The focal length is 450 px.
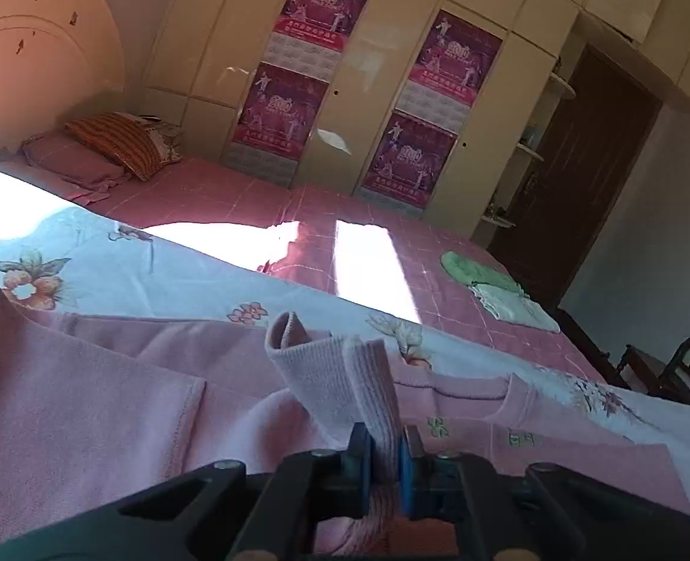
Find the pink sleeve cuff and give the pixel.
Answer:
(339, 378)

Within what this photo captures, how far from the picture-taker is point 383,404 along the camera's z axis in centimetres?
13.2

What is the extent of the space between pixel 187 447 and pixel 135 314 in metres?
0.123

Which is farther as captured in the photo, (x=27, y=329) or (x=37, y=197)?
(x=37, y=197)

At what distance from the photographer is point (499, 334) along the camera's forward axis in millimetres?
1116

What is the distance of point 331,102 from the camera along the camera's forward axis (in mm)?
2174

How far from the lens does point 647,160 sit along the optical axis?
8.950ft

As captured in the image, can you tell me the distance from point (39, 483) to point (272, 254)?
981mm

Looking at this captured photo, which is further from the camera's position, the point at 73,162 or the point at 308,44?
the point at 308,44

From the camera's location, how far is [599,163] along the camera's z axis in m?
2.791

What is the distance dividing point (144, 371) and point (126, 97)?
2.091m

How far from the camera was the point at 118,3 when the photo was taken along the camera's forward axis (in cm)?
140.1

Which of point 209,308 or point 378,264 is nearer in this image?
point 209,308

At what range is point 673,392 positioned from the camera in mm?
1808

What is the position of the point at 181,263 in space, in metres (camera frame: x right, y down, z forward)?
(-0.136, -0.016, 0.354)

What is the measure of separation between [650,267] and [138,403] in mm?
3196

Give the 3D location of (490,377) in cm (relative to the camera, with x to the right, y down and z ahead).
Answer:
(12.6, 8.3, 36.5)

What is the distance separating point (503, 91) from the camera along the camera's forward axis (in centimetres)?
217.0
